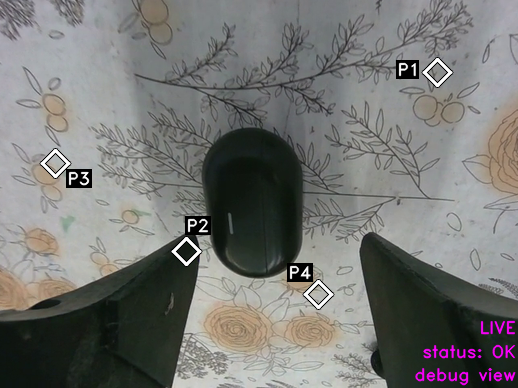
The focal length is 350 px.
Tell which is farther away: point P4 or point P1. Point P4.
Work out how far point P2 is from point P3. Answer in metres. Approximately 0.084 meters.
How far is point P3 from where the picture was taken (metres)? Approximately 0.166 meters.
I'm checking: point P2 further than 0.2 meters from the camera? No.
